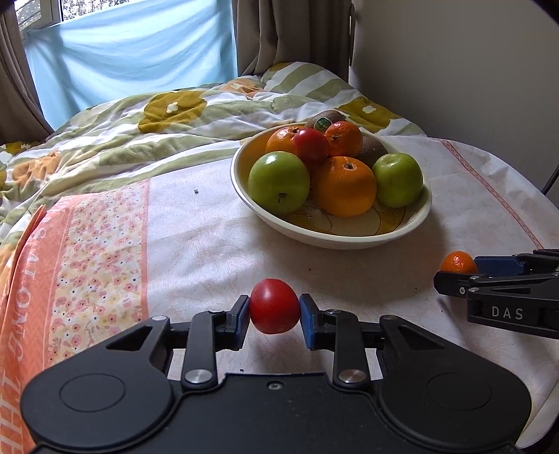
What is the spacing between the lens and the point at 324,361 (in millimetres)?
156

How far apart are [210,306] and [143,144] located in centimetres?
67.3

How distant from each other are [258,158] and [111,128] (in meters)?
0.826

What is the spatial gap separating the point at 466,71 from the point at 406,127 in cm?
37.3

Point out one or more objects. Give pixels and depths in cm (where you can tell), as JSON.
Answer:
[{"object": "flowered quilt", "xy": [139, 129], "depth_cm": 73.5}, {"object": "wall", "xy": [471, 70]}, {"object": "mandarin", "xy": [458, 262], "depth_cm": 17.1}, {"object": "cream bowl", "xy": [326, 238], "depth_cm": 17.7}, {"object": "pink flowered band", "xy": [101, 262]}, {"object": "small red tomato", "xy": [274, 306], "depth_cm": 13.4}]

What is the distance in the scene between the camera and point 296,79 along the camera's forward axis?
93.3cm

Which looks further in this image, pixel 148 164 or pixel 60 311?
pixel 148 164

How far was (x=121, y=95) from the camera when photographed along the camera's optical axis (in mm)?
1058

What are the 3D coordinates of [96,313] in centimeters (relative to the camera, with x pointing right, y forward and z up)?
(-14.8, 17.2, -5.8)

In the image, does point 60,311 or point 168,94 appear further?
point 168,94

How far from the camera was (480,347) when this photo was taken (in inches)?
5.89

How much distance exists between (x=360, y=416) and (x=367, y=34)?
1451 millimetres

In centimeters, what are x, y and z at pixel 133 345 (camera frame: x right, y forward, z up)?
(-5.3, 8.1, -3.8)

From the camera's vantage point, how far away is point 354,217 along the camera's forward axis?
232 mm

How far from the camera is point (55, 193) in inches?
22.27

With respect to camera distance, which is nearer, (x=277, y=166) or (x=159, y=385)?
(x=159, y=385)

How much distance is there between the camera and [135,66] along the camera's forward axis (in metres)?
0.987

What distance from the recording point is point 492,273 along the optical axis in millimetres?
164
